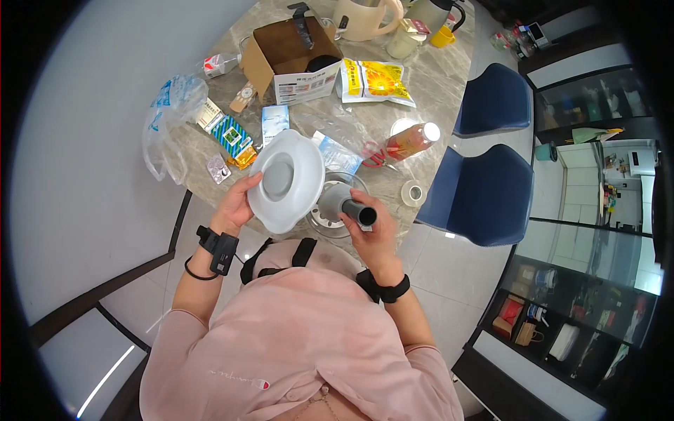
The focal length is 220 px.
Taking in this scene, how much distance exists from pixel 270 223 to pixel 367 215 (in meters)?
0.162

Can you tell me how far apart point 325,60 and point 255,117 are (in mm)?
244

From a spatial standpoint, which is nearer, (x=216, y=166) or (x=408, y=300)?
(x=408, y=300)

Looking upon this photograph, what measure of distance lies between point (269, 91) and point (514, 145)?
2239 millimetres

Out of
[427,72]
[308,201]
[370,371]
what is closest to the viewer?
[370,371]

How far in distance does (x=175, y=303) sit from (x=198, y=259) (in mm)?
101

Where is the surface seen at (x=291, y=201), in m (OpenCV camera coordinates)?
(-0.075, -0.023, 0.331)

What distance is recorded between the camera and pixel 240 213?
1.186ft

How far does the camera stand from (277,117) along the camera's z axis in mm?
498

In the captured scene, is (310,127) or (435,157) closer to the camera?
(310,127)

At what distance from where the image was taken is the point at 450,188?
0.971m

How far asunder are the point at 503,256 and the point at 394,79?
2036mm

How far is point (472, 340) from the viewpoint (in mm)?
1638

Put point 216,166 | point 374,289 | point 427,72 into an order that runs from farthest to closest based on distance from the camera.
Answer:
point 427,72
point 216,166
point 374,289

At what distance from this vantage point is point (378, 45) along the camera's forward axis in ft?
1.856

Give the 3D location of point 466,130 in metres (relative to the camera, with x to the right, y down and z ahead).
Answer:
(0.651, -0.445, 0.913)

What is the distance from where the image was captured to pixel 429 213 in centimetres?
95.5

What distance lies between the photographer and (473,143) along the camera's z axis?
5.080ft

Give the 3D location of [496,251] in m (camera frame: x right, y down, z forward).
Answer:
(1.469, 0.328, 1.628)

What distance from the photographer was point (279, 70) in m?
0.525

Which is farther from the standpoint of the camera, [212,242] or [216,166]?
[216,166]

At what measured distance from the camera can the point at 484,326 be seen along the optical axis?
5.398 ft

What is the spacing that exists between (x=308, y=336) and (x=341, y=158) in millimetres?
425
